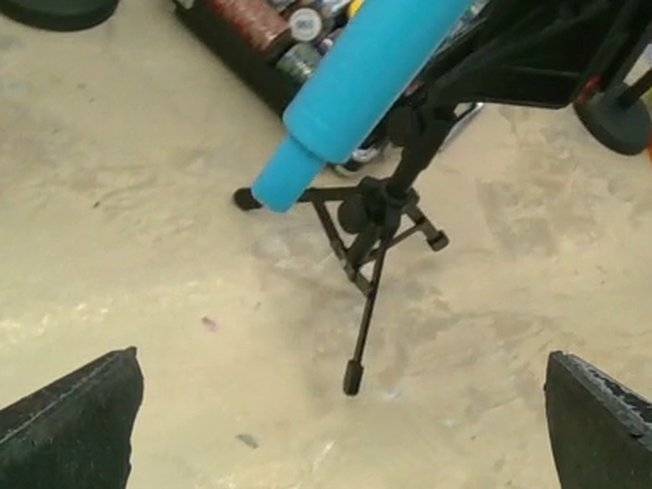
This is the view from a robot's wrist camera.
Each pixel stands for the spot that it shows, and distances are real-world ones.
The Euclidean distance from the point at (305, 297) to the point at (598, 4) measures 0.280 m.
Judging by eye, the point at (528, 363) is 0.574 m from the camera.
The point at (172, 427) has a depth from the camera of 0.438 m.
